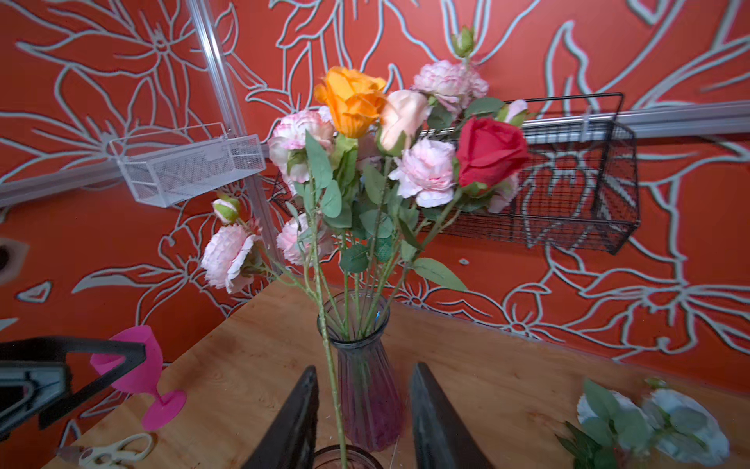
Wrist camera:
1. how much do we shift the wrist sideways to center the fingers on the purple vase @ column 371, row 401
Give it in millimetres. Count right as positive.
+10
2. Please say whether the red rose @ column 493, row 149 lies to the right of the robot's hand. (yes/no)
yes
3. how far in front of the tool tip is the purple vase @ column 371, row 401, along the approach
Give it in millimetres.
163
